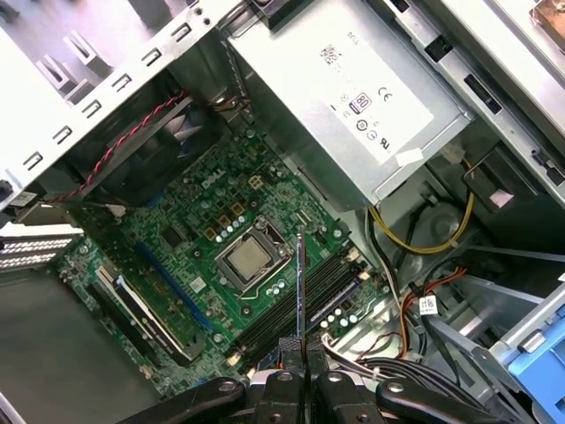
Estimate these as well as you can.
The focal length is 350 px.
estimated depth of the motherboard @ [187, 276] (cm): 34.8
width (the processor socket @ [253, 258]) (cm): 6.7
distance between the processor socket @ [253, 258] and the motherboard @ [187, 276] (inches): 2.7
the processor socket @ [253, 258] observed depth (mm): 342
